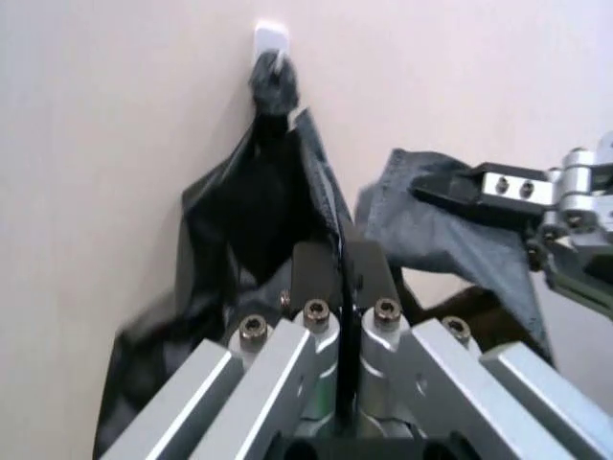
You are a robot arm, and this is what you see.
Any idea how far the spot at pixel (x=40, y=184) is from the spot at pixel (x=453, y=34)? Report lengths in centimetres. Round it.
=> It comes to 67cm.
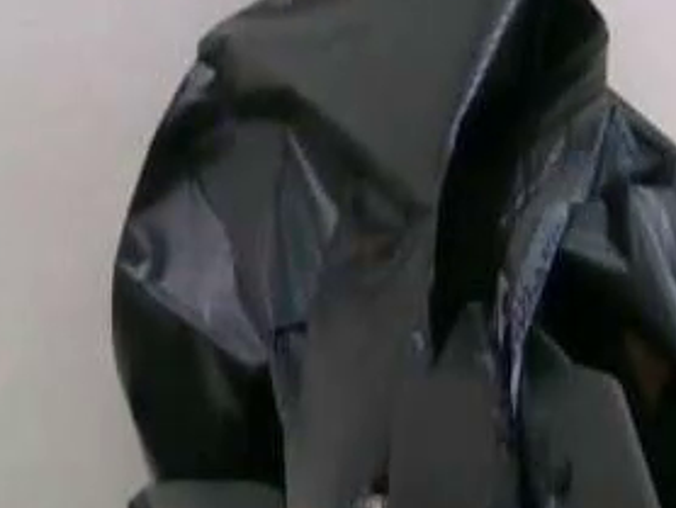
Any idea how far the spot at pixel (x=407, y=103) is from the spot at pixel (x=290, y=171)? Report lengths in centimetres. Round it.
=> It comes to 3cm.
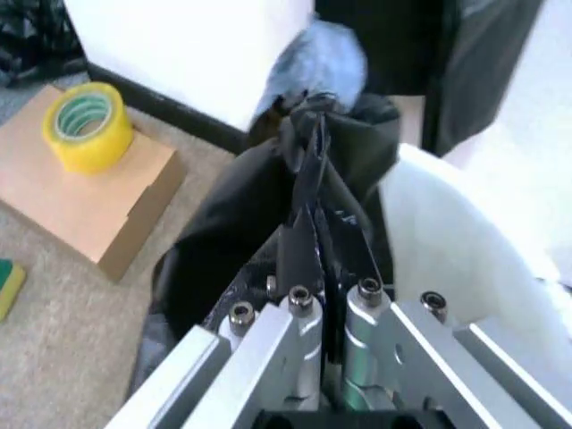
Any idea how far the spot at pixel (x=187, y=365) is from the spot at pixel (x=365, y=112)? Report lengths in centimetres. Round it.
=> It comes to 15cm.
